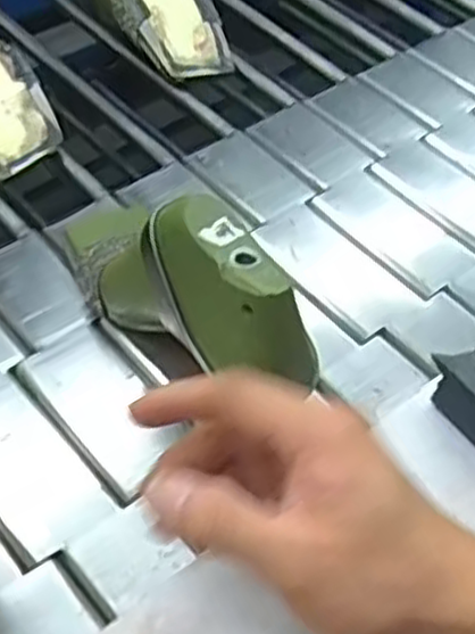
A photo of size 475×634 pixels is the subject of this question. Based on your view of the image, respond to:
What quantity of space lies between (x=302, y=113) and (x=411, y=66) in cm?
13.4

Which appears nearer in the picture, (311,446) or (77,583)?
(311,446)

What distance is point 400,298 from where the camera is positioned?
0.569 m

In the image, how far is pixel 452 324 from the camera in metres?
0.553

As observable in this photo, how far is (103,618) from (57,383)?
0.160 m

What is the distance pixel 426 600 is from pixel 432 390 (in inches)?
6.69

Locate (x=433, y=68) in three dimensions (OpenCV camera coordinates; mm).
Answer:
(178, -220, 764)

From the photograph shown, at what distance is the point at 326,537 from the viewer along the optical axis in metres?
0.279

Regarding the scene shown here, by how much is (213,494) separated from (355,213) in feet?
1.218

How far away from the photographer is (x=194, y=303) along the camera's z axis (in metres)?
0.435

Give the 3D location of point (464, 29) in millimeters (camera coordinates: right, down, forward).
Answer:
(215, -268, 804)

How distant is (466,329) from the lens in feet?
1.809

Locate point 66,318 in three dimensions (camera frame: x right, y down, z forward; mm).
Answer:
(-114, 2, 547)

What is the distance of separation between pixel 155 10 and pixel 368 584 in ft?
1.881

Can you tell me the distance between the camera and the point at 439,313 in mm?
558

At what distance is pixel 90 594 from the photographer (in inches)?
16.33

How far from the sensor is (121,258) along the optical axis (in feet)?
1.605

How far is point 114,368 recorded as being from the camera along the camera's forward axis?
0.518 metres

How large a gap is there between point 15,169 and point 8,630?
35.5cm

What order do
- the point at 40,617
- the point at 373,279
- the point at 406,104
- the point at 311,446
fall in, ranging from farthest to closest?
the point at 406,104, the point at 373,279, the point at 40,617, the point at 311,446

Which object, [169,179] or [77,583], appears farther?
[169,179]

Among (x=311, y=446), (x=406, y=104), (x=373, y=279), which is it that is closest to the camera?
(x=311, y=446)

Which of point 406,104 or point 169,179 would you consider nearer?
point 169,179
